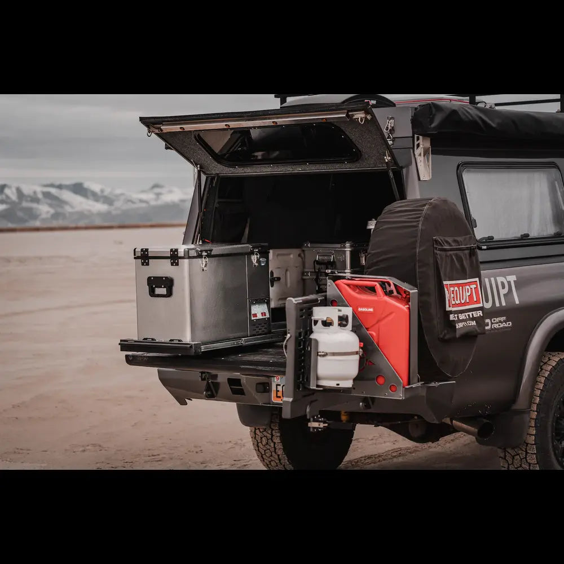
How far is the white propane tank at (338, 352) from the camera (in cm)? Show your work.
Edge pixels: (331, 306), (341, 388)
True size ≈ 38.1 cm
Size in the image = sqrt((341 - 331)^2 + (388 - 306)^2) = 83 px
Focal length ≈ 1020 px
Distance from the camera = focal length * true size / size in the image = 1020 * 38.1 / 83 = 468.2 cm
